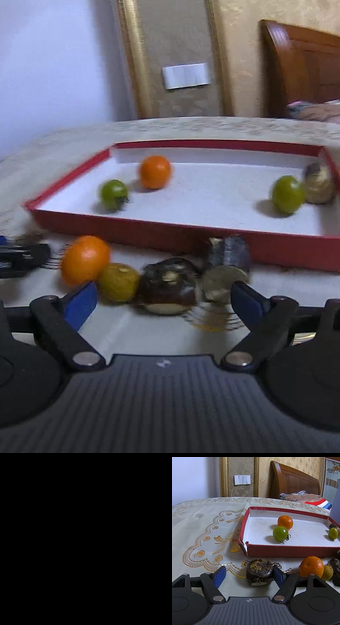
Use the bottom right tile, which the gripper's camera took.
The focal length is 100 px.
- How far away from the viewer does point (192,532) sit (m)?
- 0.24 m.
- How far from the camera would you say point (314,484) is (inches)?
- 68 in.
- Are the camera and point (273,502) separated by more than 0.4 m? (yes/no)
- Yes.
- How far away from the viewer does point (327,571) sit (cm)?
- 14 cm.
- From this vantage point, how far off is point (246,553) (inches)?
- 7 in.
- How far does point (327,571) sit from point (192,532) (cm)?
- 32 cm.
